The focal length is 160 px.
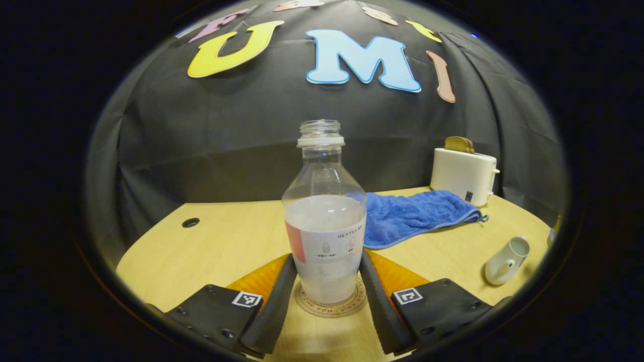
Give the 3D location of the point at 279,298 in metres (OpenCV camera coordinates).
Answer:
(-0.026, 0.079, 0.071)

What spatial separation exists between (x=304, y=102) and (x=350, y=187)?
37.5 centimetres

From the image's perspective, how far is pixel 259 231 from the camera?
0.31m

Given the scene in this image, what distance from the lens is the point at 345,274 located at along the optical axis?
10.9cm

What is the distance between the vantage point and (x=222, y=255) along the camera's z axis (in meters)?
0.22

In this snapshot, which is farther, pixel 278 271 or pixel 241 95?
pixel 241 95

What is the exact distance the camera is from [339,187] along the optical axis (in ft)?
0.32

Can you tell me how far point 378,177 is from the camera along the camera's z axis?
1.617ft

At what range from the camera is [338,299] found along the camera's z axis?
12.2 centimetres

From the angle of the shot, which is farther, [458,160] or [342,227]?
[458,160]

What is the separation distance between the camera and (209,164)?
0.38 meters

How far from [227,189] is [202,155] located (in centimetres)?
14.5

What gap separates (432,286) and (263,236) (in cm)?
30.0

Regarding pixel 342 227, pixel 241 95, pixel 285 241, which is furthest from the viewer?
pixel 241 95

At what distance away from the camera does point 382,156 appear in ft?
1.53

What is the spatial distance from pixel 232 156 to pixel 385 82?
1.708ft

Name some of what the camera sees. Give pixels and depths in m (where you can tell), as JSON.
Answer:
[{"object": "coaster", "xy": [329, 304], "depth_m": 0.124}, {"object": "water bottle", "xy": [324, 221]}]

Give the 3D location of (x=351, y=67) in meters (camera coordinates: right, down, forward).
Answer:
(0.086, -0.391, 0.349)
